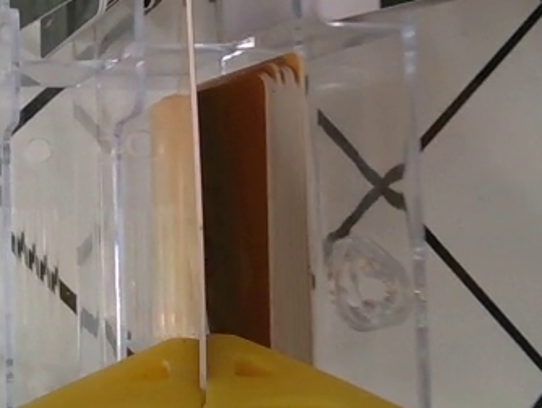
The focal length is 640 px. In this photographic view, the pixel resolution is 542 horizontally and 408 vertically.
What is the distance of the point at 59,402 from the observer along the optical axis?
0.072m

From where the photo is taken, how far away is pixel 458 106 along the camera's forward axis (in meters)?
0.240

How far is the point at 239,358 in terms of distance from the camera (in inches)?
3.33

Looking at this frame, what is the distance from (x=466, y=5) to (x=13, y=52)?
0.162 m

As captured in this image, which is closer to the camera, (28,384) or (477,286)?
(28,384)

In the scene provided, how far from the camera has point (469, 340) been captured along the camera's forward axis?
24.3 centimetres

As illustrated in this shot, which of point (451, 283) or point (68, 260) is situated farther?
point (451, 283)

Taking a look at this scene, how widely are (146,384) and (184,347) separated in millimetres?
11

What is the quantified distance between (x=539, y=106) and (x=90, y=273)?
0.578ft

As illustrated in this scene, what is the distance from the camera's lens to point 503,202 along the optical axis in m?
0.247

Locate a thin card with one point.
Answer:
(193, 164)

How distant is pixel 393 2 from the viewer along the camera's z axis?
10.9 cm

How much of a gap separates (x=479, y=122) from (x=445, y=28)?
0.036 m

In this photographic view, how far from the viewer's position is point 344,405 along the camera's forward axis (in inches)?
2.92

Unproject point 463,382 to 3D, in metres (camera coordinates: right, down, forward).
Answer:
(0.067, 0.062, 0.243)

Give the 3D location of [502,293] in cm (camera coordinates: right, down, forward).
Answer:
(8.3, 3.1, 24.8)

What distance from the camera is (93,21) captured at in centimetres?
12.3
